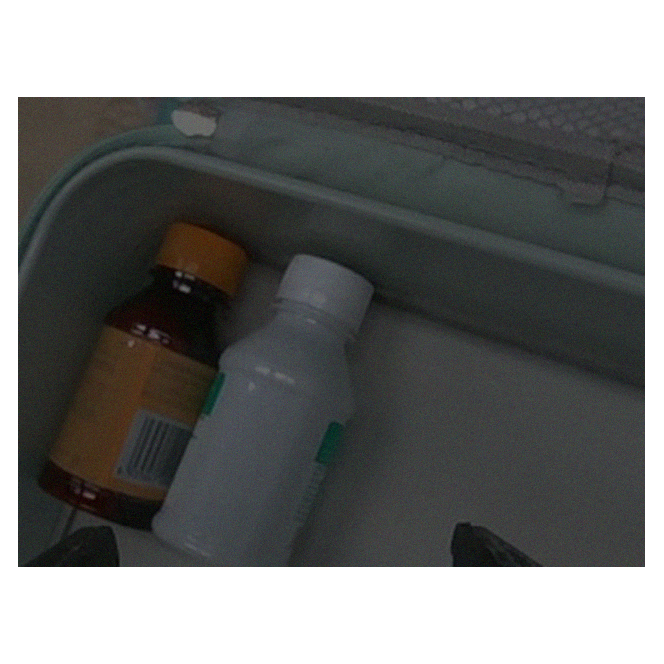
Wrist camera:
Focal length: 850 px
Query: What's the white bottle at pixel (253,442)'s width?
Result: 4.2 centimeters
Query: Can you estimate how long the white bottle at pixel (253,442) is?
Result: 9.8 centimeters
